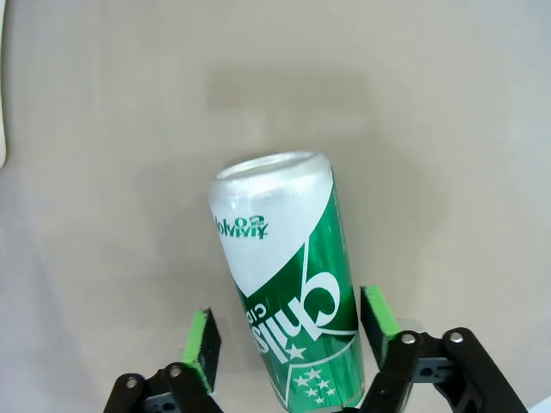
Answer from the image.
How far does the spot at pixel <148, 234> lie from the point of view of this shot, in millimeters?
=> It's roughly 164 mm from the lens.
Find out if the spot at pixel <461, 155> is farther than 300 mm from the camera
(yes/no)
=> No.
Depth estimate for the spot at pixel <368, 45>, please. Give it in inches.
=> Estimated at 5.5 in.
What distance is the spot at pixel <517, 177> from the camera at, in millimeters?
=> That's 170 mm.
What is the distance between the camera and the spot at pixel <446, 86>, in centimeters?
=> Depth: 14.9 cm.
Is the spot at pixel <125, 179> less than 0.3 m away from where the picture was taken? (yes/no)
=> Yes.
